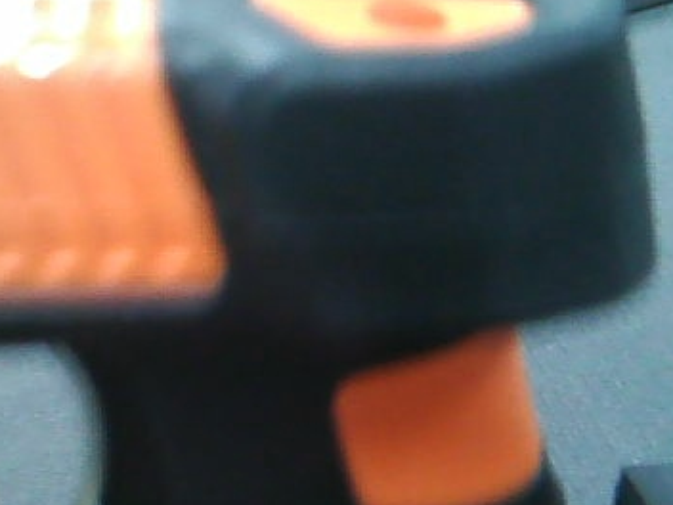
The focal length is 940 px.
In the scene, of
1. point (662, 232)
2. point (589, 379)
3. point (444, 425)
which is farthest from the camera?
point (662, 232)

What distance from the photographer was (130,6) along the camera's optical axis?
0.206 feet

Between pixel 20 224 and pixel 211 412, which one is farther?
pixel 211 412

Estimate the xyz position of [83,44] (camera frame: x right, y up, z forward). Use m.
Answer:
(-0.015, 0.012, 0.055)

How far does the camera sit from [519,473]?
0.088m

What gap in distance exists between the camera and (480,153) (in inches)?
2.73

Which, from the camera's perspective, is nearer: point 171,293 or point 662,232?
point 171,293

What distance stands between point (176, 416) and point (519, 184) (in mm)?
37

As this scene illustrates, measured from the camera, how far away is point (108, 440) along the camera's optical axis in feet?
0.316

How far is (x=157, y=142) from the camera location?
60mm

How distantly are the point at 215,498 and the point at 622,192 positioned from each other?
0.049 metres

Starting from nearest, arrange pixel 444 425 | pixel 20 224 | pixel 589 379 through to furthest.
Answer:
1. pixel 20 224
2. pixel 444 425
3. pixel 589 379

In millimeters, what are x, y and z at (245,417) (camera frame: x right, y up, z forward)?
(-8, -15, 85)

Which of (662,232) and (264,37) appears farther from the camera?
(662,232)

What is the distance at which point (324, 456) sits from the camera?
93mm

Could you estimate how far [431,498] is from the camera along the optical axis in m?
0.093

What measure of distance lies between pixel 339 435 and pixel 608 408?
0.203 meters

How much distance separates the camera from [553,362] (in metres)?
0.303

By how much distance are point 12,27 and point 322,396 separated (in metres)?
0.041

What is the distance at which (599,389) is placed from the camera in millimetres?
286

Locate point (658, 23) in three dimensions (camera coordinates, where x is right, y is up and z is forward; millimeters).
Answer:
(202, 144, 614)
